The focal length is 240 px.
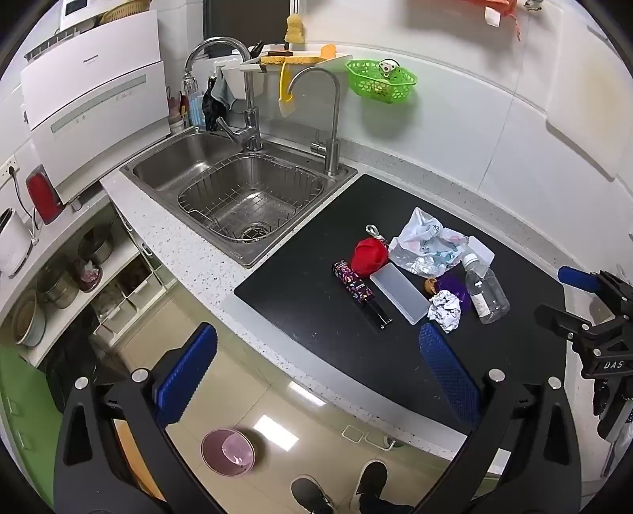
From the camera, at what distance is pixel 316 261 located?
0.409 m

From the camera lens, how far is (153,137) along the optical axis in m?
0.728

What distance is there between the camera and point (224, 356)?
1.034 m

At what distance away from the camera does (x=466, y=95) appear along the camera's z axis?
36.5 cm

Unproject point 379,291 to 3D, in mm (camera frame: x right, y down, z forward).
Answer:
(101, 56, 376)

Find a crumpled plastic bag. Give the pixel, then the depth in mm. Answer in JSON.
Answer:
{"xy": [425, 245], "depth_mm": 399}

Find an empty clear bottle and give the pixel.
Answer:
[485,291]

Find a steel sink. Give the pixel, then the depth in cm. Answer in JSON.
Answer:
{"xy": [237, 190], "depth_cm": 70.5}

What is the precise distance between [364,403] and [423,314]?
161 millimetres

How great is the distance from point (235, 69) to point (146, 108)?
0.409m

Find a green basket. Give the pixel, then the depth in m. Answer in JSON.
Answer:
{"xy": [382, 81], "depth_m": 0.374}

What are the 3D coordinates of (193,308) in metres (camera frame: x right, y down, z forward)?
(-0.664, 0.287, 1.188)

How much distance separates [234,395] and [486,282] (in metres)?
1.043

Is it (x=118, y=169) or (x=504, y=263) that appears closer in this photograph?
(x=504, y=263)

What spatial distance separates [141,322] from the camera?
1075mm

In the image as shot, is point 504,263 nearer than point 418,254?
No

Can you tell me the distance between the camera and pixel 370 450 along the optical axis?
0.785 meters

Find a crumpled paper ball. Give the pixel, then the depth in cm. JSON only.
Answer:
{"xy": [445, 309], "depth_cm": 31.2}

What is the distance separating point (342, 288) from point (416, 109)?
0.445 metres

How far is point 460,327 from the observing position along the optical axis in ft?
1.097

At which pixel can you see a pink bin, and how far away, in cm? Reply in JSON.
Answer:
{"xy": [228, 452], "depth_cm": 72.3}

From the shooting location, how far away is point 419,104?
448 mm

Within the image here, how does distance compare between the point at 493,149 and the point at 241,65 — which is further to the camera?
the point at 241,65
